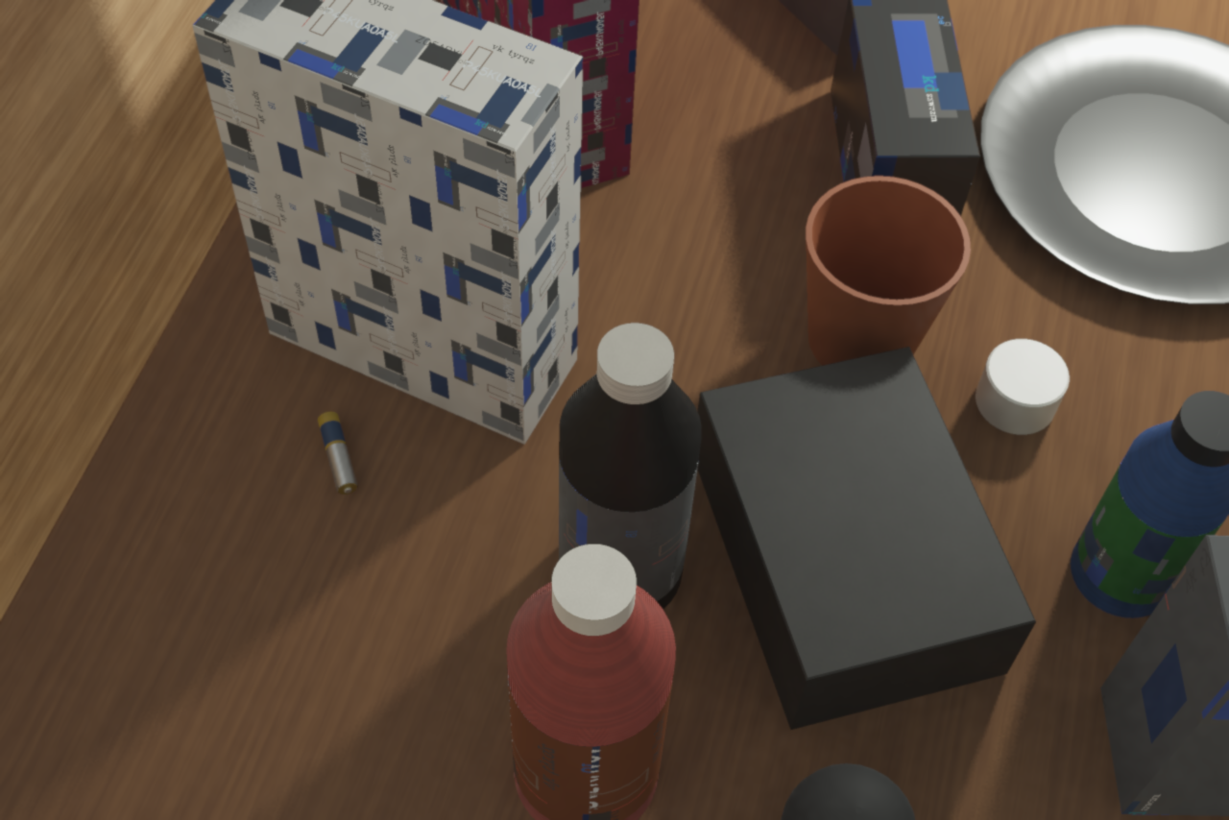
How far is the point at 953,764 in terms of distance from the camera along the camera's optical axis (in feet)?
2.426

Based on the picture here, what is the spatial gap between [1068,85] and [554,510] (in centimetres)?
41.3

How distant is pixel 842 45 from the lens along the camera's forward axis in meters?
0.925

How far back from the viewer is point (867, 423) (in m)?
0.770

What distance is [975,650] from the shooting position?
72.6cm

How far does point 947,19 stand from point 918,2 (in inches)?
0.77

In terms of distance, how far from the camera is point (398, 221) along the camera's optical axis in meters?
0.719

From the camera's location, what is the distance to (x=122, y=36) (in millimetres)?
1047

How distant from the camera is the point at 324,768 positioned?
73.0 centimetres

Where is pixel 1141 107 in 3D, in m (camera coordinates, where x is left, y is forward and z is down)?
(-0.310, 0.962, -0.179)

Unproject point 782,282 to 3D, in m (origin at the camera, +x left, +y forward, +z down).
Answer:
(-0.091, 0.887, -0.069)

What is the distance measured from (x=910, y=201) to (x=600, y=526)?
9.95 inches

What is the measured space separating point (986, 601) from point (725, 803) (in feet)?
0.480

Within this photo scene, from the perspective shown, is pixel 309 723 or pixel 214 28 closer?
pixel 214 28

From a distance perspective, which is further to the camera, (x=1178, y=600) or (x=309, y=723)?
(x=309, y=723)

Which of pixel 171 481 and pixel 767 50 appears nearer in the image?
pixel 171 481

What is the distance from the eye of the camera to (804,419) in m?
0.771
